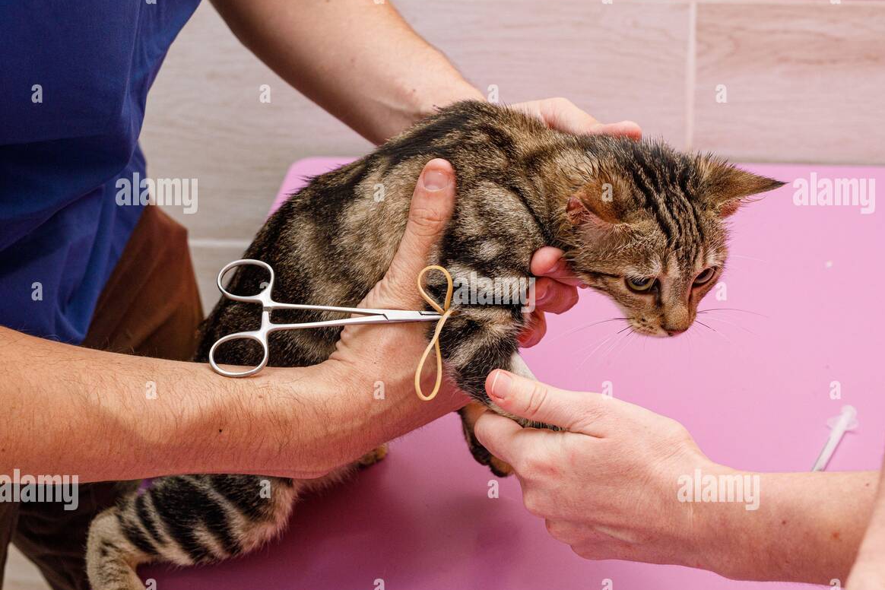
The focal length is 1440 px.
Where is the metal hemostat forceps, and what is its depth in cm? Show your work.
Pixel: (299, 325)
Endpoints: (210, 349), (441, 313)
Size in the image = sqrt((441 - 210)^2 + (349 - 313)^2) = 234 px
Actual size: about 13.3 cm
Depth = focal length * actual size / size in the image = 1440 * 13.3 / 234 = 81.8 cm
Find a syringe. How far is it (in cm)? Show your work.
Pixel: (836, 435)
Endpoints: (816, 471), (853, 406)
Size in the image = sqrt((853 - 816)^2 + (471 - 406)^2) = 75 px
Actual size: about 4.6 cm
Depth = focal length * actual size / size in the image = 1440 * 4.6 / 75 = 88.3 cm
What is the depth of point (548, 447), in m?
0.79
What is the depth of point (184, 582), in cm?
84.2
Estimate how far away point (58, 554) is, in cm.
97.7
